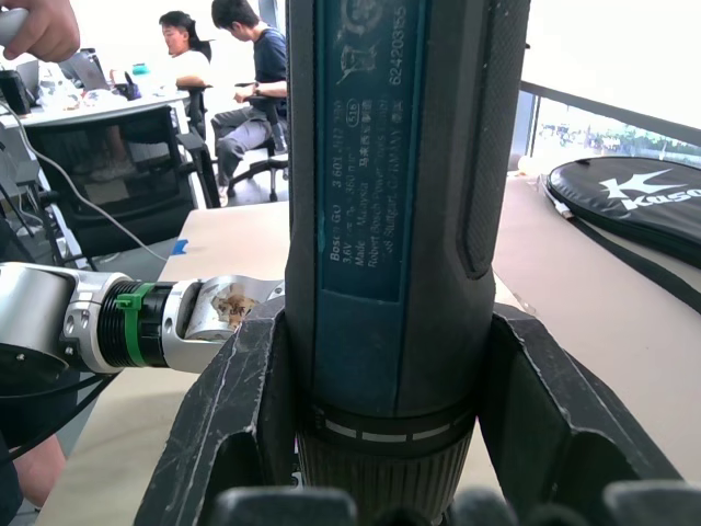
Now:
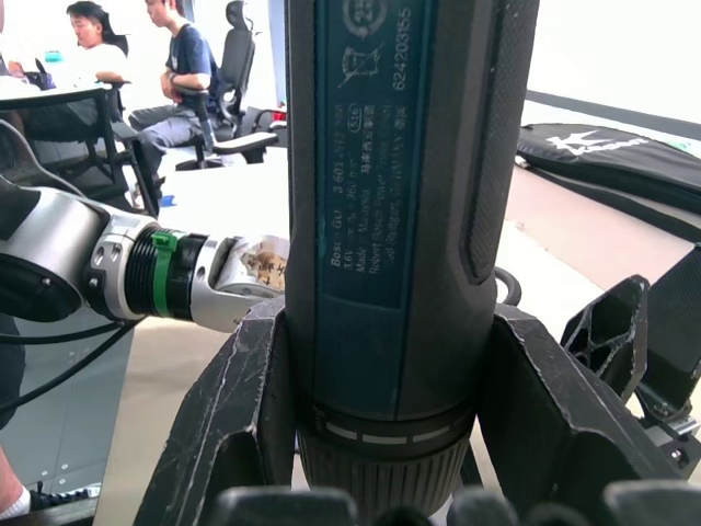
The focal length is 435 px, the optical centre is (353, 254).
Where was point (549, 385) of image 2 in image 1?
on the gripper
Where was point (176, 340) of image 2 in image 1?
[121, 432]
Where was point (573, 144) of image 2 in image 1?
[631, 190]
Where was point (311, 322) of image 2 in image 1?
on the gripper
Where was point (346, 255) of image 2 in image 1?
moved
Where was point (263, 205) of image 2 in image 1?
[267, 257]
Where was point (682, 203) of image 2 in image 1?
out of view
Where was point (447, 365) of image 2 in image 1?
on the gripper
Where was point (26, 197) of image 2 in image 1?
out of view
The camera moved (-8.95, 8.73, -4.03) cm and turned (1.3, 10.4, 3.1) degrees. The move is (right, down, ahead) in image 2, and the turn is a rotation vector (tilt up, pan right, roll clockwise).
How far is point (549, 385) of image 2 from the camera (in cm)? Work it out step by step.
In image 1: it moves with the camera, so can't triangulate
Depth ≈ 6.2 cm
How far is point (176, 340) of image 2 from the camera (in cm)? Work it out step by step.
In image 1: (121, 432)
Lens distortion: small
With the camera's turn undone = (121, 432) rotated by (-1.3, -10.4, -3.1) degrees = (16, 483)
Shift in x = 16 − 176 = -160 px
Pixels from centre = 16 − 353 = -337 px
Depth = (focal length × move right − pixels from centre × move ahead) ÷ shift = (435 × (-8.95) − (-337) × (-4.03)) ÷ (-160) = (-3893.25 − 1358.11) ÷ (-160) = -5251.36 ÷ (-160) = 32.8 cm
